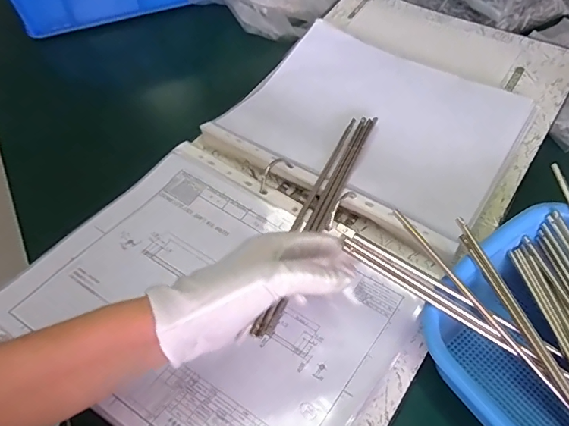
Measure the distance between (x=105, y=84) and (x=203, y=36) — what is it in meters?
0.154

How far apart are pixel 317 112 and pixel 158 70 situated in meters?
0.283

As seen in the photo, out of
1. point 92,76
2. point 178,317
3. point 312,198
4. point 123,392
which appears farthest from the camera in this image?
point 92,76

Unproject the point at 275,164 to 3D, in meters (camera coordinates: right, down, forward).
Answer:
(-0.006, -0.046, 0.453)

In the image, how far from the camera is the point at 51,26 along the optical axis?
67.5 centimetres

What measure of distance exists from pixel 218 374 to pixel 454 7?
0.602m

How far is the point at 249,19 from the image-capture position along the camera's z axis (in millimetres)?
646

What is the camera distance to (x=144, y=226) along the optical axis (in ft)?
1.447

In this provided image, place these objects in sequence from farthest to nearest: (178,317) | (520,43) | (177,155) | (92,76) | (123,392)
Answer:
1. (92,76)
2. (520,43)
3. (177,155)
4. (123,392)
5. (178,317)

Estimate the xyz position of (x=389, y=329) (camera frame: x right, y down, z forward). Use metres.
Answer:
(0.087, 0.097, 0.355)

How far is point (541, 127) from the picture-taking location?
0.471m

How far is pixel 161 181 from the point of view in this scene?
473mm

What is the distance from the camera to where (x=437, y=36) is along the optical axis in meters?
0.590

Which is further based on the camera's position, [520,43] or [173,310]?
[520,43]

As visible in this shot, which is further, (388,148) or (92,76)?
(92,76)

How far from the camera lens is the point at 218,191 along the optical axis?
0.464 metres

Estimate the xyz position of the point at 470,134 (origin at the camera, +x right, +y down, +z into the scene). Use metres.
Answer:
(0.209, -0.088, 0.476)

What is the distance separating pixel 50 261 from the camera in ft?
1.382

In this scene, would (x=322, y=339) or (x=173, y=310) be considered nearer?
(x=173, y=310)

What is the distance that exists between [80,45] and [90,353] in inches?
21.61

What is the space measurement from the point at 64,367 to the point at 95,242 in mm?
171

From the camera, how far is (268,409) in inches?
13.09

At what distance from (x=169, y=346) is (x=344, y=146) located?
11.34 inches
